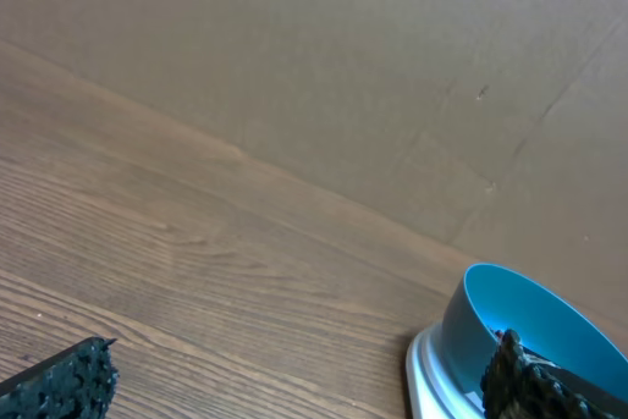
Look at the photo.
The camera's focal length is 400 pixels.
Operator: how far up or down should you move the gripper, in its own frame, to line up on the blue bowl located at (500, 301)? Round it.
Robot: 18 centimeters down
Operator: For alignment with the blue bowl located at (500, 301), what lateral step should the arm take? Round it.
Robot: 20 centimeters to the right
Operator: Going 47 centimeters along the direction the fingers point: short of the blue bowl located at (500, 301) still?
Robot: no
